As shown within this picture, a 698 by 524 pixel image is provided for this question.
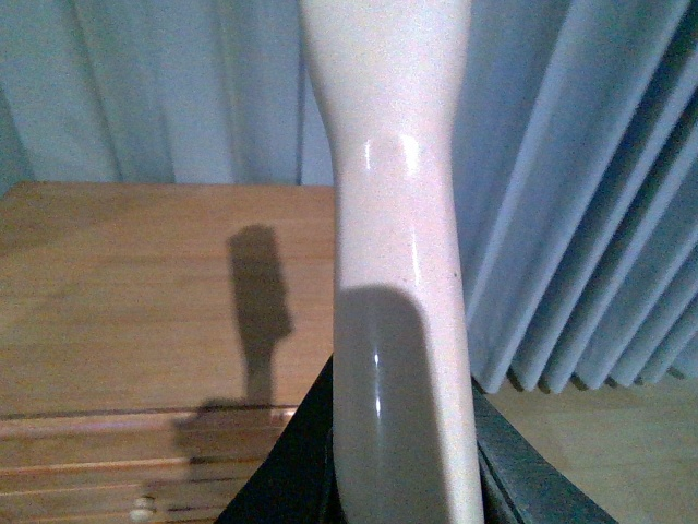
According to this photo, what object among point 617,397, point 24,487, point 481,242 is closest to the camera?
point 24,487

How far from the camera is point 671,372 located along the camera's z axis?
1147mm

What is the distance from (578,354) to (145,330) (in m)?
0.895

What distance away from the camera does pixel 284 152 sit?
0.679 meters

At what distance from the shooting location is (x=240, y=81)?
0.605 metres

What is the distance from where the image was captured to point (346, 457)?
2.67 inches

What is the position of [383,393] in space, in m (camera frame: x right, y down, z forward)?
(0.005, 0.020, 0.067)

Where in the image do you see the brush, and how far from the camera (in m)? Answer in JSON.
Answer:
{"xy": [398, 207], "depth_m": 0.076}

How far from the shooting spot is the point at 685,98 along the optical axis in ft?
2.013

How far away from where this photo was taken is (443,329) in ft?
0.235

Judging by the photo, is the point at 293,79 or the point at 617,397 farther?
the point at 617,397

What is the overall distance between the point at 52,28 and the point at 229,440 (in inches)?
21.40

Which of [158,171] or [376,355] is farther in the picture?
[158,171]

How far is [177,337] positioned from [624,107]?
26.11 inches

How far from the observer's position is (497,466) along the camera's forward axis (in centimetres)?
6.5

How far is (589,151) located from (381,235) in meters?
0.722

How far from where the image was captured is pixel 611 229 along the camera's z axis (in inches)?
29.62

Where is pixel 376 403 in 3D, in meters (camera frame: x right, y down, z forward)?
(0.004, 0.021, 0.067)
